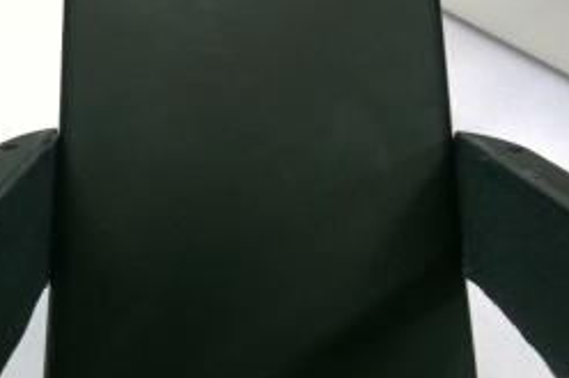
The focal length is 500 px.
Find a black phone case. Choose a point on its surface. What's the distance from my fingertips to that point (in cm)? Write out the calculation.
Where the fingertips would meet: at (255, 157), depth ≈ 11.4 cm
Black phone case: at (258, 280), depth ≈ 8.6 cm
Forward = object depth - fingertip depth = 8.6 - 11.4 = -2.8 cm
Right of the fingertips ≈ -0.2 cm
Down from the fingertips ≈ 2.0 cm
Straight-line distance = √(forward² + right² + down²) = √((-2.8)² + (-0.2)² + 2.0²) = 3.4 cm
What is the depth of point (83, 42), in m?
0.091
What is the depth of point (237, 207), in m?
0.087
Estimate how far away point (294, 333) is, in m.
0.085
